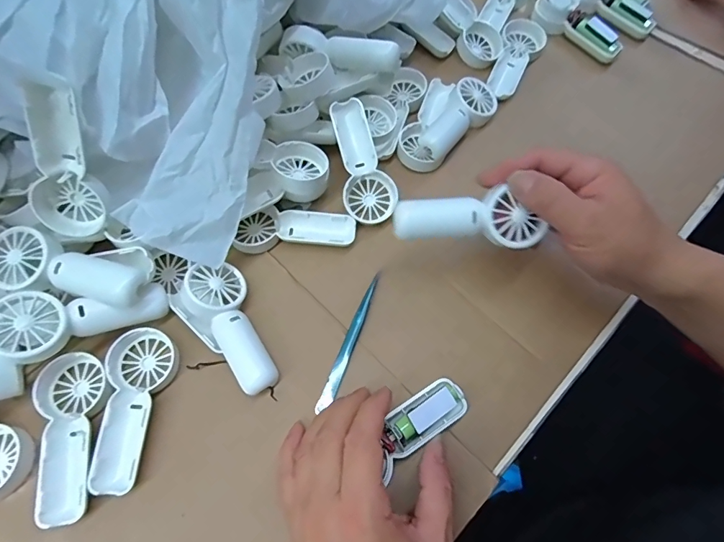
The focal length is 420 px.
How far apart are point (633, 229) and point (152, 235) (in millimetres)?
336

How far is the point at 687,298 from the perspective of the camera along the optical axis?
29.0cm

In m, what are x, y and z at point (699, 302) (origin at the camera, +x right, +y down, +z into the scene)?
(0.231, 0.021, 0.289)

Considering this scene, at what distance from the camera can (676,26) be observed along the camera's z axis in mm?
523

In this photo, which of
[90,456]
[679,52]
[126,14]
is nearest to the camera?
[126,14]

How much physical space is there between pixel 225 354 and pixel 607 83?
1.629ft

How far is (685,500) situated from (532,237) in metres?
0.242

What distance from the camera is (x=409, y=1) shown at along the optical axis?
37.4cm

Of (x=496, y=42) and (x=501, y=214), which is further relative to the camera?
(x=496, y=42)

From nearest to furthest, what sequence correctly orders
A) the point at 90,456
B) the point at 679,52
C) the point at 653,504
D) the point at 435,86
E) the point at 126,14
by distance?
the point at 126,14 < the point at 90,456 < the point at 653,504 < the point at 435,86 < the point at 679,52

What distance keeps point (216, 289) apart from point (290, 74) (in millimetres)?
204

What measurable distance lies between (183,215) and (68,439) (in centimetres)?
17.9

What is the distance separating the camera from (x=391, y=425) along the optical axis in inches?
11.66

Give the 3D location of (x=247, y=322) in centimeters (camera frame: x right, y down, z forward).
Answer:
(-9.0, 4.0, 33.0)

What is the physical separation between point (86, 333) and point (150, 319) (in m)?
0.042

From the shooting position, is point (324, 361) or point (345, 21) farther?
point (345, 21)

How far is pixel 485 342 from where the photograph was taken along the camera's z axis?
346 mm

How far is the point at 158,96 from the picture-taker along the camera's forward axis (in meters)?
0.287

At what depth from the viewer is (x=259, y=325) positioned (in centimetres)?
34.7

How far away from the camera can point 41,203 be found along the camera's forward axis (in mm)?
305

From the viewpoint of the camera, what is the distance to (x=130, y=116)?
288 millimetres

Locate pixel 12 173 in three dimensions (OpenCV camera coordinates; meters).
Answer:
(-0.266, -0.074, 0.321)

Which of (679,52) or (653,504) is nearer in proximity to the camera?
(653,504)
